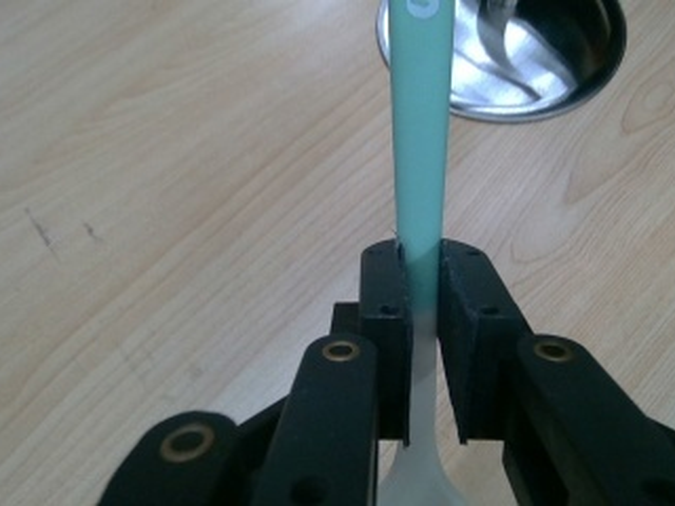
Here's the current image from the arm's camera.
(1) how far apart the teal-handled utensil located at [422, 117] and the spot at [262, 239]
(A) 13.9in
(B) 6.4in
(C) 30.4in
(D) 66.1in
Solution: B
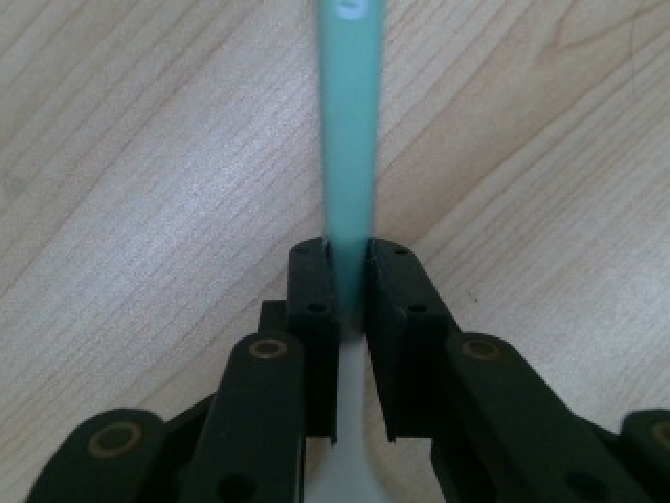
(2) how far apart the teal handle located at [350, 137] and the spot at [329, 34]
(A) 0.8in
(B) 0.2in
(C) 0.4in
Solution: A
